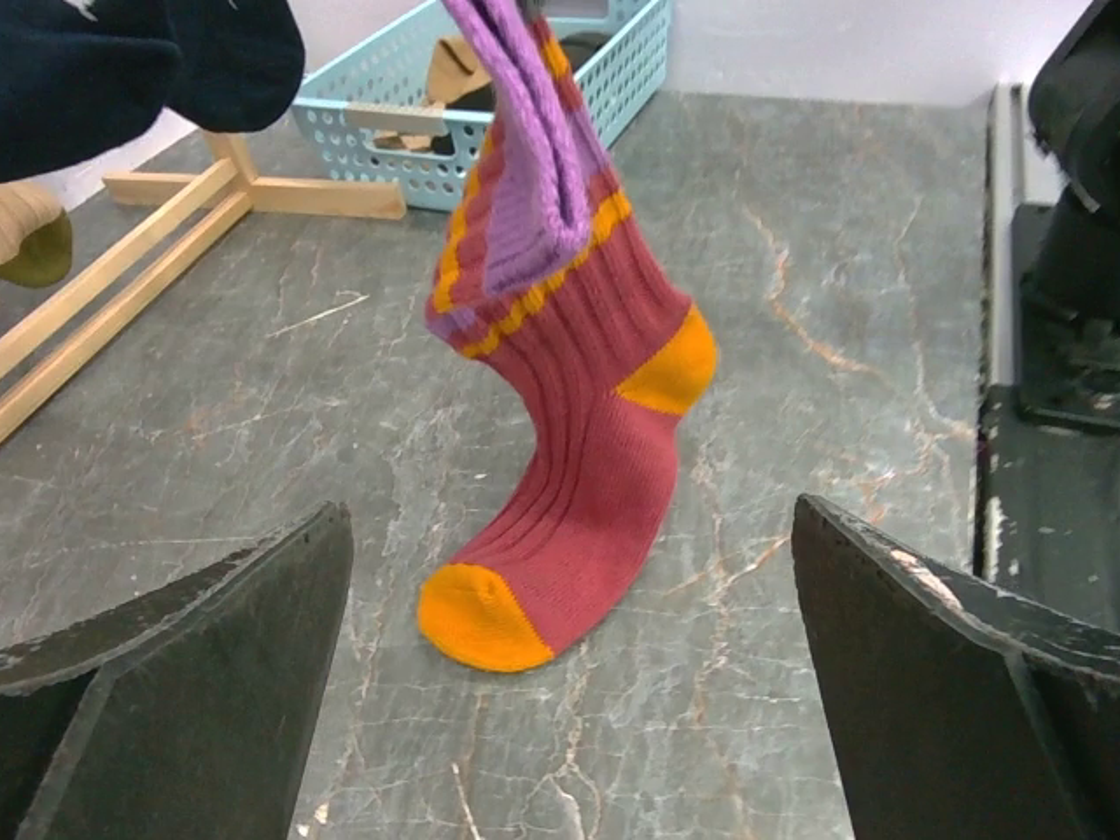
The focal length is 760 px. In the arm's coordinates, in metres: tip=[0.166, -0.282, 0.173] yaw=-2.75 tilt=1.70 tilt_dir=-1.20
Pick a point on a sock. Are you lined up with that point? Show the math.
Sock: pixel (20, 83)
Spot straight below the gripper: (635, 818)
Gap right in the picture ≈ -0.146 m
Gap up in the picture ≈ 0.121 m
Picture right, in the arm's axes = (cos(yaw), sin(yaw)) = (cos(-2.75), sin(-2.75)) = (-0.924, -0.382)
Picture up, in the arm's axes = (-sin(yaw), cos(yaw)) = (0.382, -0.924)
Move = gap right × picture right + gap up × picture up = -0.146 × (-0.924, -0.382) + 0.121 × (0.382, -0.924) = (0.181, -0.056) m
New position = tip + move = (0.166, -0.282) + (0.181, -0.056) = (0.347, -0.338) m
Distance to move = √(0.181² + (-0.056)²) = 0.189 m
Lined up (within 0.02 m)? 0.189 ≥ 0.02, so no
